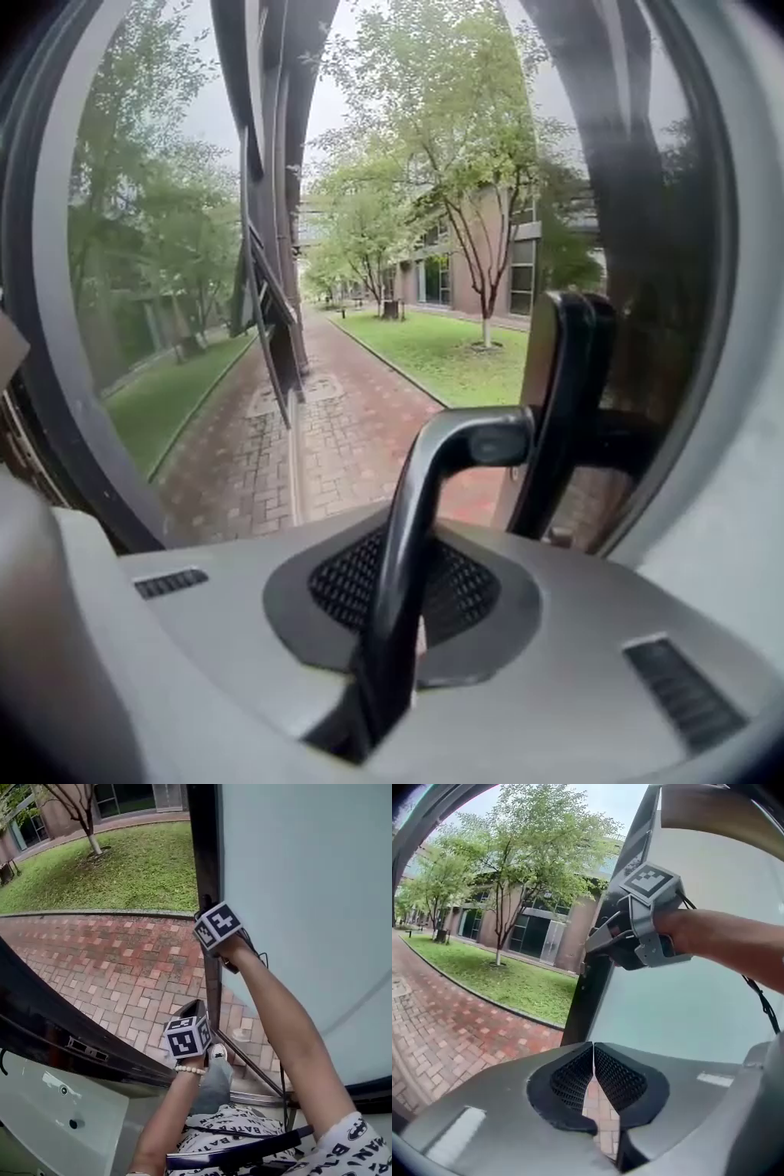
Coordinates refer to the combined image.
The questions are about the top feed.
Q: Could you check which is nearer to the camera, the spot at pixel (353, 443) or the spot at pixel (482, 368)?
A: the spot at pixel (353, 443)
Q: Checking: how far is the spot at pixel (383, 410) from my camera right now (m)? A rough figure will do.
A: 2.4m
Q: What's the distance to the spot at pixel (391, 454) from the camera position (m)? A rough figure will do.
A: 1.8m
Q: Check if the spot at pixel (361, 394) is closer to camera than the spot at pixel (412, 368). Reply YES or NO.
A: YES
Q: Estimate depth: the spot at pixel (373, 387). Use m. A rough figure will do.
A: 2.9m
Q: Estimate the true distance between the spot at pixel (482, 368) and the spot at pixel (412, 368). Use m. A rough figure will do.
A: 1.0m
